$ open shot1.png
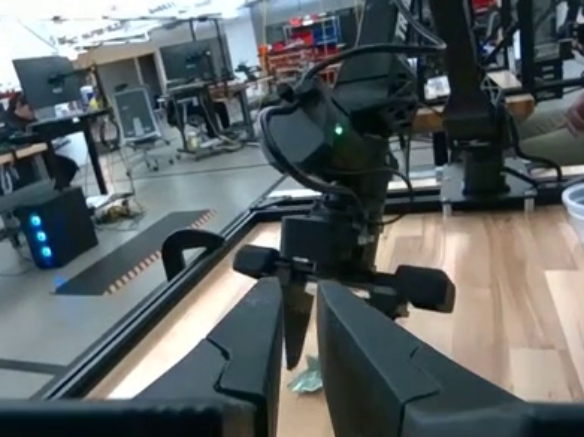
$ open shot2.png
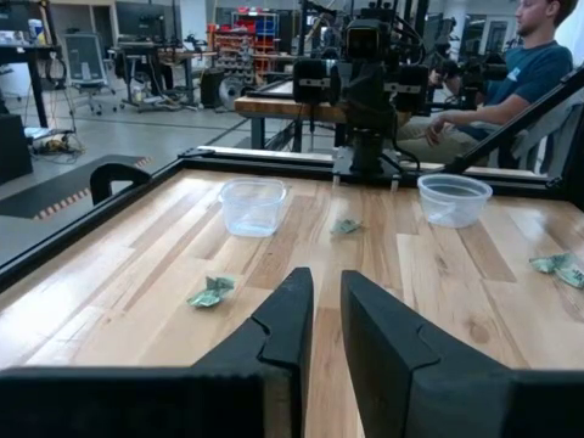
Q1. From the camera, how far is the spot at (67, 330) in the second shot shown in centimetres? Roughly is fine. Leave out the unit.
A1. 36

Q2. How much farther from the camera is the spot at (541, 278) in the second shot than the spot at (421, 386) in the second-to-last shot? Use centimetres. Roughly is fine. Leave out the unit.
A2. 40

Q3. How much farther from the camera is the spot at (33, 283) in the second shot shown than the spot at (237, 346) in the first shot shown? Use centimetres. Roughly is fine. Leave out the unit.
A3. 35

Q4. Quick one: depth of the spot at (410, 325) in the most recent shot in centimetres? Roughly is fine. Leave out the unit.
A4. 7

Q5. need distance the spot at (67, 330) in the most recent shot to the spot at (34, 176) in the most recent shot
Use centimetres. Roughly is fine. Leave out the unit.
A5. 358

